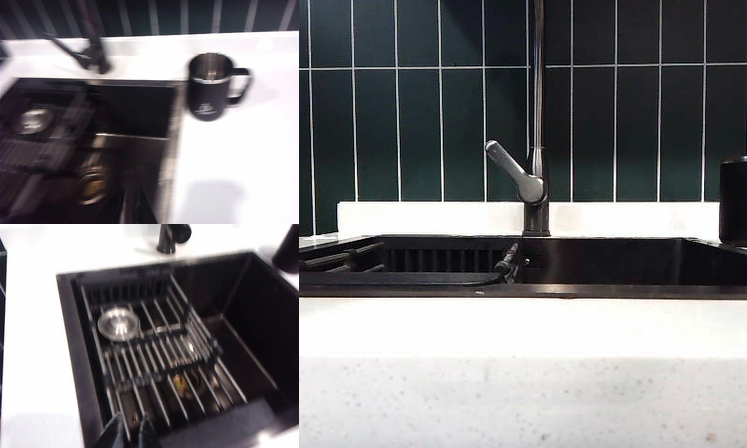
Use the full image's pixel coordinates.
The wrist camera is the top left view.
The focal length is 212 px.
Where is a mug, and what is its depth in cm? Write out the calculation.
Position in the image: (210, 86)
Endpoints: (193, 115), (229, 59)
Apparent size = sqrt((229 - 193)**2 + (115 - 59)**2) = 67 px
Actual size ~ 12.3 cm
Depth = focal length * actual size / apparent size = 212 * 12.3 / 67 = 38.9 cm
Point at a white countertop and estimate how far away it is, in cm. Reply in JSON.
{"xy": [243, 154], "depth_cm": 37.0}
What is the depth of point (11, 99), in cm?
57.7
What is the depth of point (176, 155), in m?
0.383
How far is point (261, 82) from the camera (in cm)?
48.1
